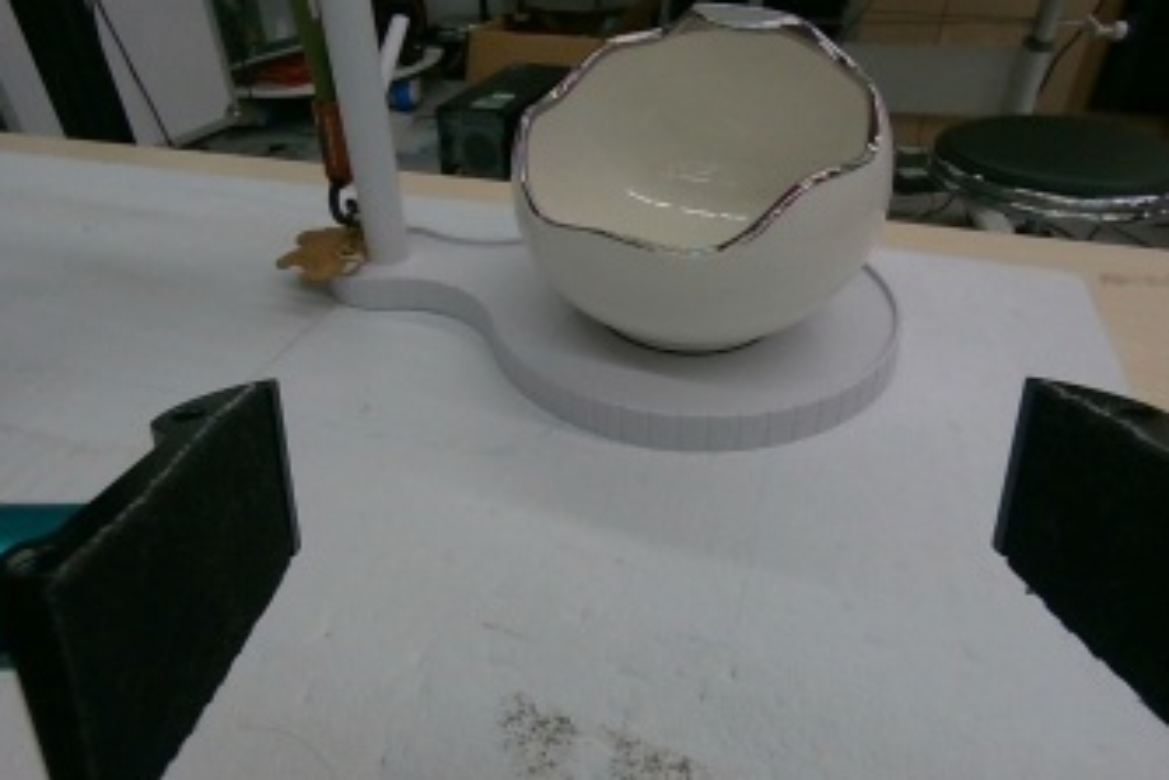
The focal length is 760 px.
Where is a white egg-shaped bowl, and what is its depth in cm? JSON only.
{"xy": [705, 148], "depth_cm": 31.2}
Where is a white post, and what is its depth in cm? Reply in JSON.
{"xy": [344, 1], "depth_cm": 29.1}
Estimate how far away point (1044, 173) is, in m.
0.924
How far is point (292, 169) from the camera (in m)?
0.537
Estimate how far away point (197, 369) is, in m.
0.312
